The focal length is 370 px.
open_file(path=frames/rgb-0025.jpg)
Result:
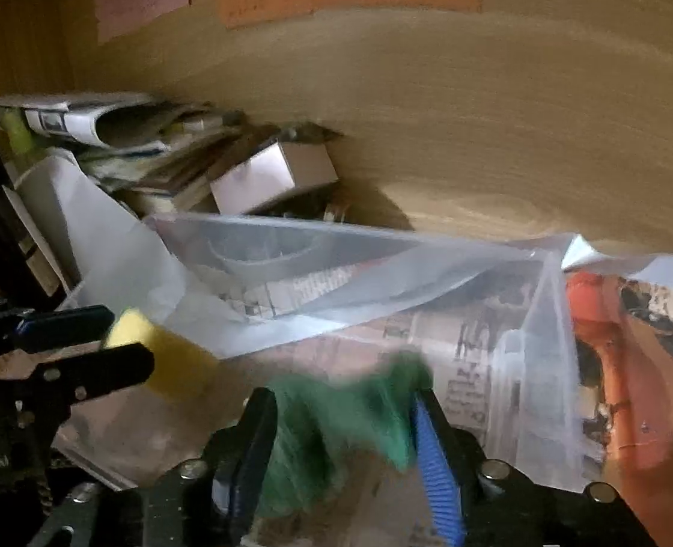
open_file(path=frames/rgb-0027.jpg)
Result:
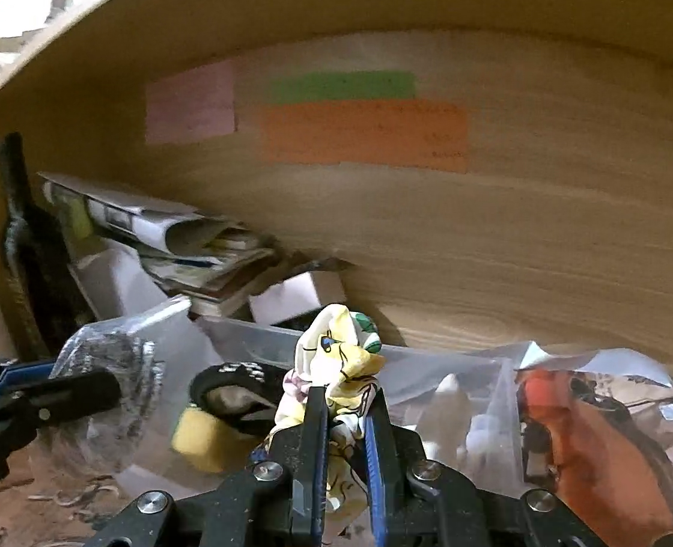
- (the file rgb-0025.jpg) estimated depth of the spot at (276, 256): 25.1 centimeters
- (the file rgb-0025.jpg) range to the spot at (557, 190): 23.7 centimeters
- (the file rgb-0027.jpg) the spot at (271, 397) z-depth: 22.5 centimeters
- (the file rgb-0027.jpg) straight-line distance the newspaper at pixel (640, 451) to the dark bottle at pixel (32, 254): 58.1 centimeters
